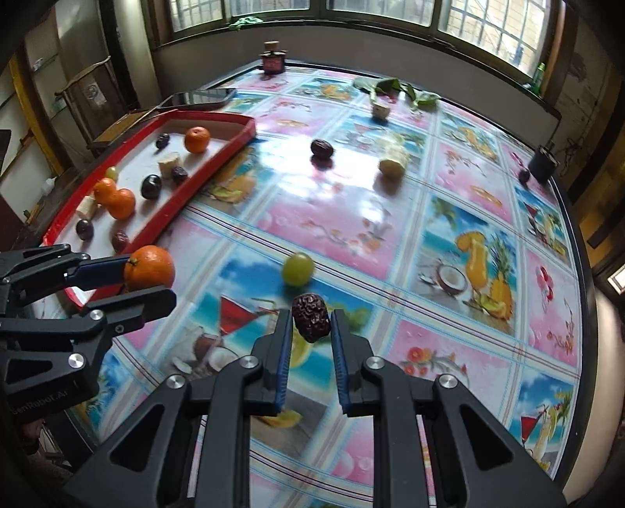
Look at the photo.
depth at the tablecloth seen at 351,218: 0.215 meters
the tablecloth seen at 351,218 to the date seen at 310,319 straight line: 0.127 meters
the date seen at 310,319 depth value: 0.114 meters
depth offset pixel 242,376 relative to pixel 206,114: -0.212 meters
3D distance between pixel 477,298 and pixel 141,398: 0.290 meters
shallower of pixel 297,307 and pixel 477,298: pixel 297,307
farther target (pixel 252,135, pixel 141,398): pixel 252,135
